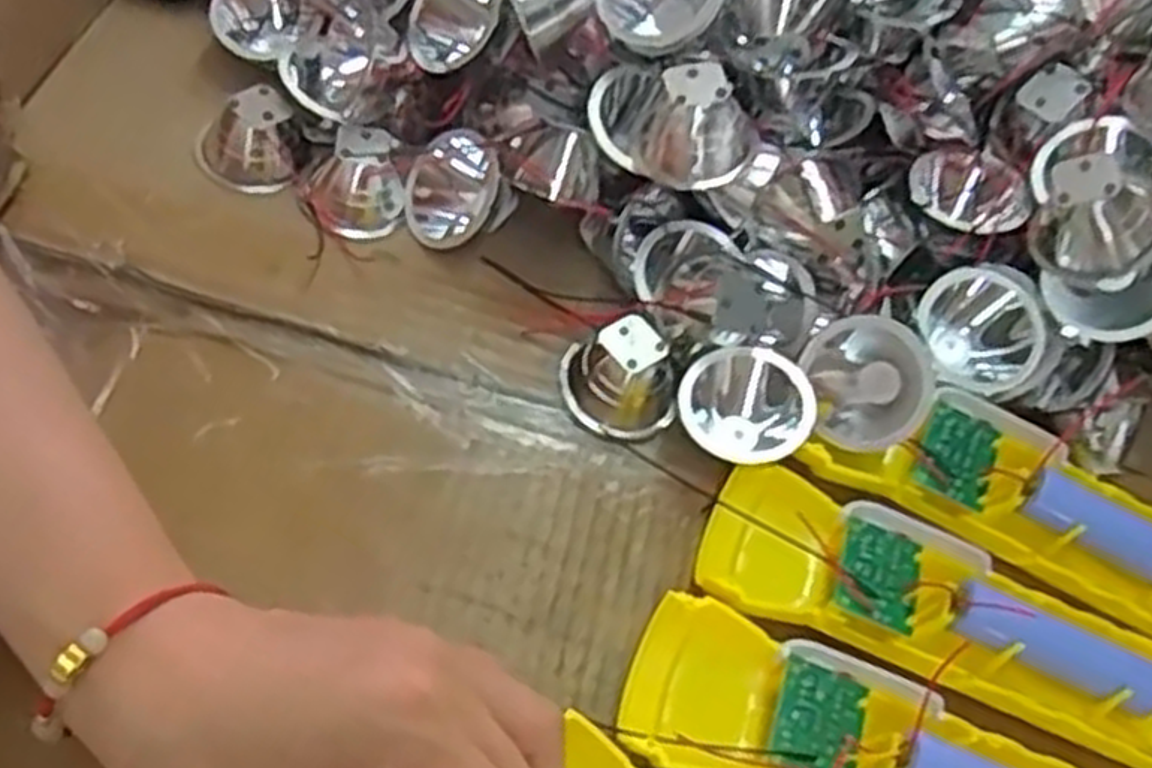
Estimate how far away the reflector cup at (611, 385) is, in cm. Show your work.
Edge pixels: (627, 313), (627, 443)
Actual size ≈ 4.4 cm
Apparent size = 443 − 313 = 130 px
Focal length ≈ 1090 px
Distance = focal length × actual size / apparent size = 1090 × 4.4 / 130 = 36.9 cm
